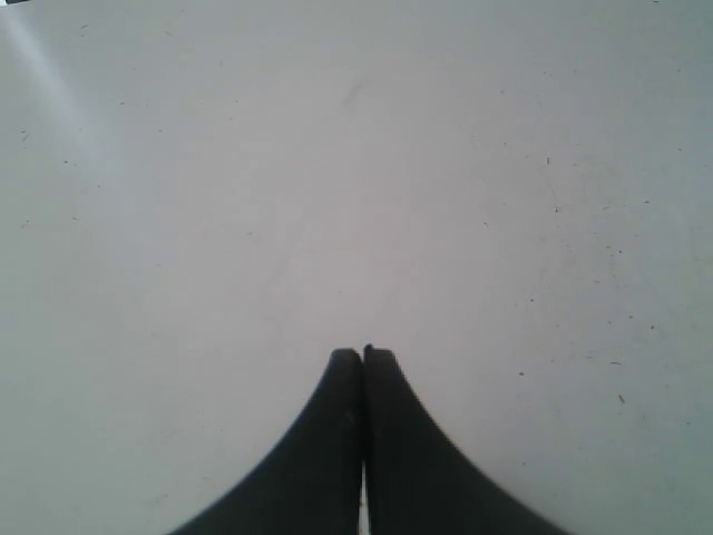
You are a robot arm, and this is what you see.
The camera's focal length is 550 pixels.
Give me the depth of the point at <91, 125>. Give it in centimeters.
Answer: The depth is 43.6 cm.
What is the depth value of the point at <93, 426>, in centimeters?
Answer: Approximately 25.0 cm.
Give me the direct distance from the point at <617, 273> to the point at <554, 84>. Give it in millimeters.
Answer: Roughly 174 mm.
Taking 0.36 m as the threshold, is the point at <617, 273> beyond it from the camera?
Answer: nope
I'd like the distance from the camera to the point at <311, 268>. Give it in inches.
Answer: The depth is 11.8 in.
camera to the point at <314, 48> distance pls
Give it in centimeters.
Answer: 47.8 cm.
